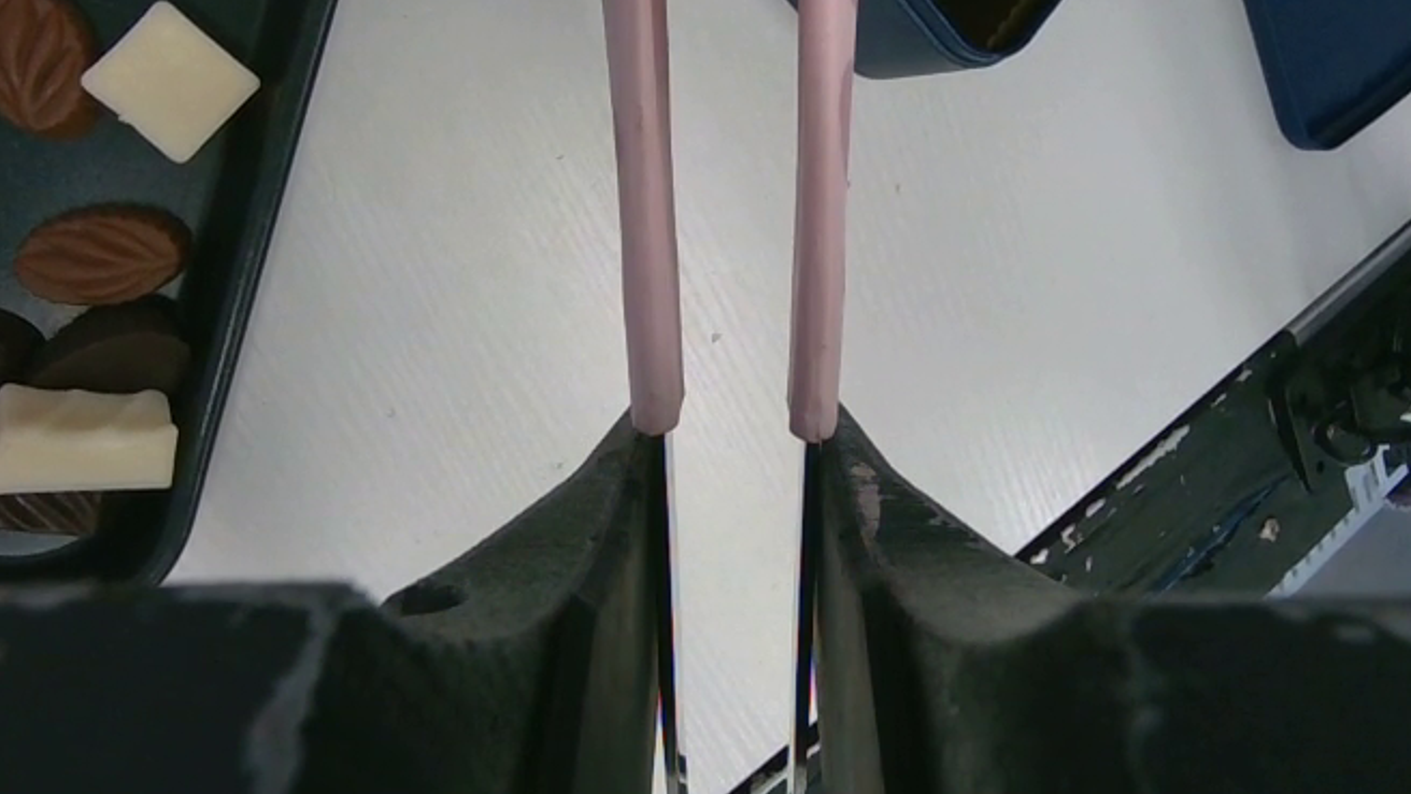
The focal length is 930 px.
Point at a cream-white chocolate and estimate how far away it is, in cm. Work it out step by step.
Pixel: (61, 442)
Edges: (77, 392), (77, 489)
Span in pixels = 489 - 392 = 97 px
Actual span ~ 2.2 cm
Depth = focal length * actual span / span in pixels = 930 * 2.2 / 97 = 21.1 cm
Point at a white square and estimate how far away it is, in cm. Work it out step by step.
Pixel: (175, 87)
Edges: (133, 125), (207, 38)
Span in pixels = sqrt((207 - 133)**2 + (125 - 38)**2) = 114 px
Actual span ~ 2.6 cm
Depth = focal length * actual span / span in pixels = 930 * 2.6 / 114 = 21.2 cm
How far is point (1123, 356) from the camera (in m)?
0.392
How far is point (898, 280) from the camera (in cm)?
33.5
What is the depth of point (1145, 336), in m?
0.396
